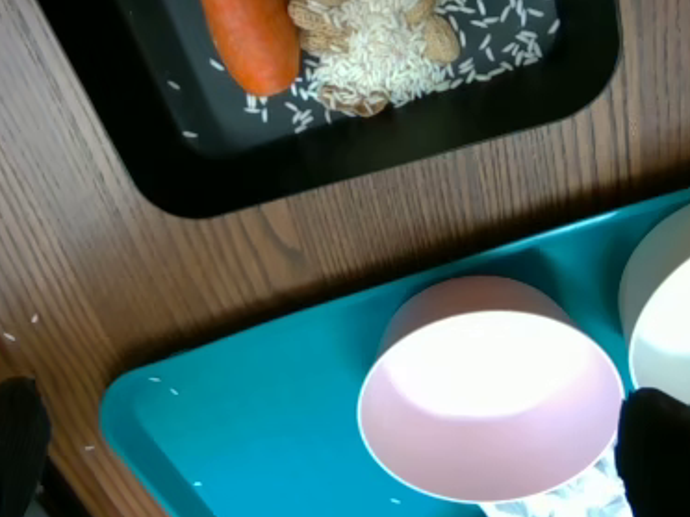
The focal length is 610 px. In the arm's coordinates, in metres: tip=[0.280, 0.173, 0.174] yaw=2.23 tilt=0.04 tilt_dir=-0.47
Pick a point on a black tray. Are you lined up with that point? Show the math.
Black tray: pixel (119, 4)
Going straight down, the gripper lands at: (346, 88)
Error right in the picture ≈ -0.093 m
Error up in the picture ≈ 0.032 m
Picture right, in the arm's axes = (cos(yaw), sin(yaw)) = (cos(2.23), sin(2.23)) = (-0.612, 0.790)
Picture up, in the arm's axes = (-sin(yaw), cos(yaw)) = (-0.790, -0.612)
Move = error right × picture right + error up × picture up = -0.093 × (-0.612, 0.790) + 0.032 × (-0.790, -0.612) = (0.032, -0.093) m
New position = tip + move = (0.280, 0.173) + (0.032, -0.093) = (0.312, 0.080) m
Distance to move = √(0.032² + (-0.093)²) = 0.098 m
Lined up (within 0.02 m)? 0.098 ≥ 0.02, so no
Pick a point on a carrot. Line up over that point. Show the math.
Carrot: pixel (255, 36)
Going straight down, the gripper lands at: (346, 88)
Error right in the picture ≈ -0.034 m
Error up in the picture ≈ 0.026 m
Picture right, in the arm's axes = (cos(yaw), sin(yaw)) = (cos(2.23), sin(2.23)) = (-0.612, 0.790)
Picture up, in the arm's axes = (-sin(yaw), cos(yaw)) = (-0.790, -0.612)
Move = error right × picture right + error up × picture up = -0.034 × (-0.612, 0.790) + 0.026 × (-0.790, -0.612) = (0.000, -0.043) m
New position = tip + move = (0.280, 0.173) + (0.000, -0.043) = (0.280, 0.130) m
Distance to move = √(0.000² + (-0.043)²) = 0.043 m
Lined up already (within 0.02 m)? 0.043 ≥ 0.02, so no
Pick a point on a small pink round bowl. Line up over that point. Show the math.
Small pink round bowl: pixel (490, 399)
Going straight down, the gripper lands at: (346, 88)
Error right in the picture ≈ 0.080 m
Error up in the picture ≈ -0.169 m
Picture right, in the arm's axes = (cos(yaw), sin(yaw)) = (cos(2.23), sin(2.23)) = (-0.612, 0.790)
Picture up, in the arm's axes = (-sin(yaw), cos(yaw)) = (-0.790, -0.612)
Move = error right × picture right + error up × picture up = 0.080 × (-0.612, 0.790) + (-0.169) × (-0.790, -0.612) = (0.085, 0.167) m
New position = tip + move = (0.280, 0.173) + (0.085, 0.167) = (0.365, 0.340) m
Distance to move = √(0.085² + 0.167²) = 0.187 m
Lined up already (within 0.02 m)? 0.187 ≥ 0.02, so no
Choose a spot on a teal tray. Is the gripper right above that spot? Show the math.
Teal tray: pixel (230, 417)
Going straight down, the gripper lands at: (346, 88)
Error right in the picture ≈ -0.064 m
Error up in the picture ≈ -0.200 m
Picture right, in the arm's axes = (cos(yaw), sin(yaw)) = (cos(2.23), sin(2.23)) = (-0.612, 0.790)
Picture up, in the arm's axes = (-sin(yaw), cos(yaw)) = (-0.790, -0.612)
Move = error right × picture right + error up × picture up = -0.064 × (-0.612, 0.790) + (-0.200) × (-0.790, -0.612) = (0.197, 0.072) m
New position = tip + move = (0.280, 0.173) + (0.197, 0.072) = (0.477, 0.245) m
Distance to move = √(0.197² + 0.072²) = 0.210 m
Lined up (within 0.02 m)? 0.210 ≥ 0.02, so no
